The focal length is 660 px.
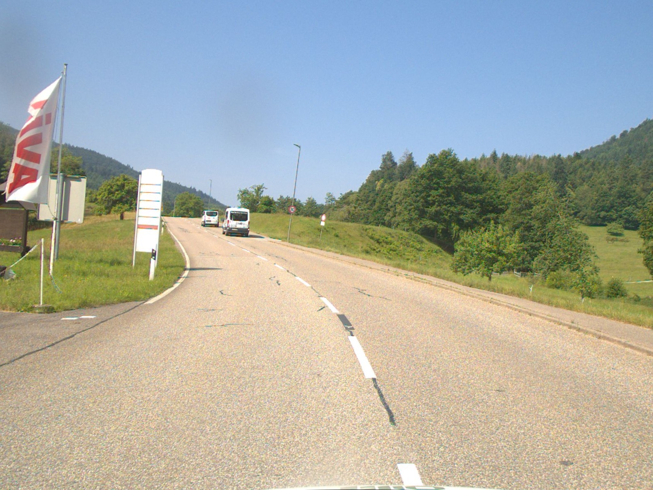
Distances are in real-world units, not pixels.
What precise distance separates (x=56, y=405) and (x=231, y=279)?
49.7ft

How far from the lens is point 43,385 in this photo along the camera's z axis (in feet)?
22.5

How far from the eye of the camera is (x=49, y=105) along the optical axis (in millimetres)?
18133

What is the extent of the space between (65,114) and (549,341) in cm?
1421

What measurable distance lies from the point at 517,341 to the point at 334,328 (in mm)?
3004

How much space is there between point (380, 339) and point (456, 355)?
1691mm

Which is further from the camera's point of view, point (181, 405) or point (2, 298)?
point (2, 298)

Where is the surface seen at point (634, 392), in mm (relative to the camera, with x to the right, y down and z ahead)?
(3210, 1464, 6749)

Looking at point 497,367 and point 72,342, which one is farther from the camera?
point 72,342

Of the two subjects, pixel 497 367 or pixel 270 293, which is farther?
pixel 270 293

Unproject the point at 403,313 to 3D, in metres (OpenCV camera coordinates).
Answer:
(1.54, 1.32, 13.20)

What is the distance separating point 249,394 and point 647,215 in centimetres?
6560

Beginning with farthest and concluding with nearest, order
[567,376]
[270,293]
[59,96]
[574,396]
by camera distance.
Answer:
[59,96], [270,293], [567,376], [574,396]

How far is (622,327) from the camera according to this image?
11.2 m

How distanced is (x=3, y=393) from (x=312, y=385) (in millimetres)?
3018

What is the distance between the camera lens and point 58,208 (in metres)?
22.5

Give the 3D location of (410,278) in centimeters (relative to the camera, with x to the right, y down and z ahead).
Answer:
(289, 110, 2247)

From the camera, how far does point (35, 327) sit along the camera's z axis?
11.0 metres

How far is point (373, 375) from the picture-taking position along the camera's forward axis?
7.61m

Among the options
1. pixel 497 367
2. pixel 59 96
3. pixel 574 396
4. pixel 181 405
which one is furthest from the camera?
pixel 59 96

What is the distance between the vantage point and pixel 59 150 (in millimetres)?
18180

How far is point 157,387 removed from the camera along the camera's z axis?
22.3 ft

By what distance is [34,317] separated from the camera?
40.3 feet
